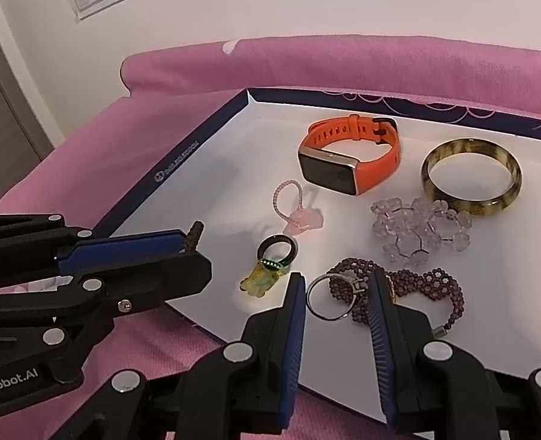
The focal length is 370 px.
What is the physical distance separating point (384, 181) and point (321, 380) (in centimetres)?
12.5

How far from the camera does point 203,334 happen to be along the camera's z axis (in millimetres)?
185

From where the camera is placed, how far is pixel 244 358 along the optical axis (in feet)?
0.266

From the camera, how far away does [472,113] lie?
0.195 meters

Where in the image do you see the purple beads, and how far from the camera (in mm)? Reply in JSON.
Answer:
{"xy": [423, 288], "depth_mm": 160}

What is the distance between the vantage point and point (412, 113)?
22.4 cm

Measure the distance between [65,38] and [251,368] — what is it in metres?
0.918

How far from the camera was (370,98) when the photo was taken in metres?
0.239

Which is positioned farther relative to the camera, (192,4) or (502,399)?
(192,4)

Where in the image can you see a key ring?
(333,298)

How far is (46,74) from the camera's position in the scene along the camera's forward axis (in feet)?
3.161

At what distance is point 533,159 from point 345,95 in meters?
0.138

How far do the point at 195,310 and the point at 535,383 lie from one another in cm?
17.2

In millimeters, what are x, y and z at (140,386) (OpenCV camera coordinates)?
(-30, 37, 72)

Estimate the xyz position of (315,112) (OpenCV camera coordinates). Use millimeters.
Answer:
(34, -83, 276)

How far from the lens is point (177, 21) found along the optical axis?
440 mm

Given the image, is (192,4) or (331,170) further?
(192,4)

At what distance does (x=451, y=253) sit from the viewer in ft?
0.546

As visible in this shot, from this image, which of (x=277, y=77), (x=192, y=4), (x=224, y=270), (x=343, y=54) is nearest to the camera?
(x=224, y=270)
